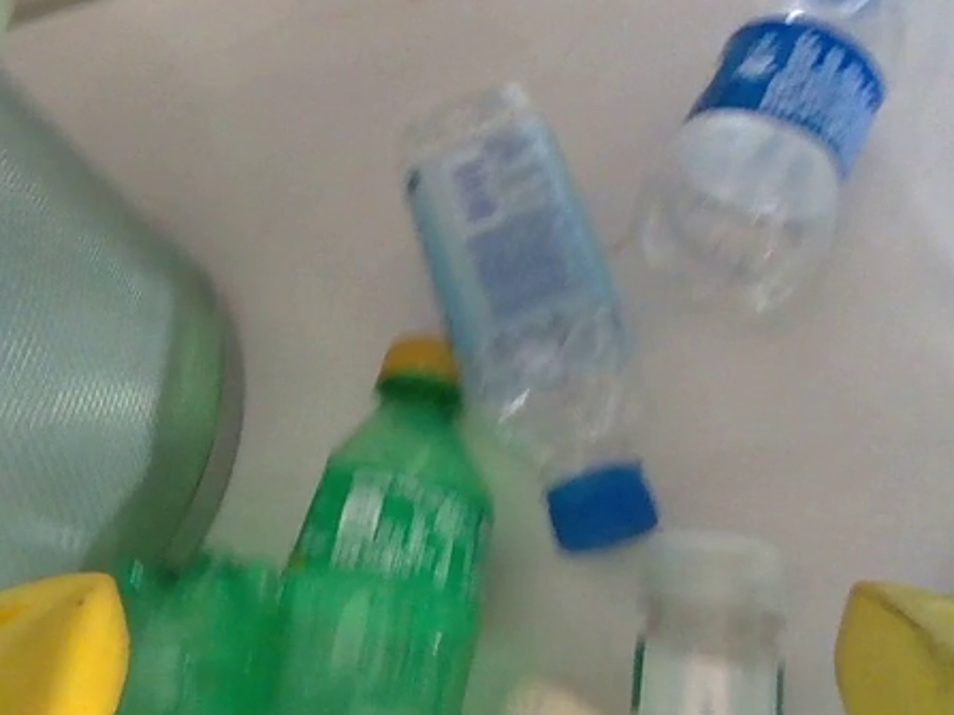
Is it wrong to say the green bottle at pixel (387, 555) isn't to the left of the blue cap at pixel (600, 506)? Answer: yes
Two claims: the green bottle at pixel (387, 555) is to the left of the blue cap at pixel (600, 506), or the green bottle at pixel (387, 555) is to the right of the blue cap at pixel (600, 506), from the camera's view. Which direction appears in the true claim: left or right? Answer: left
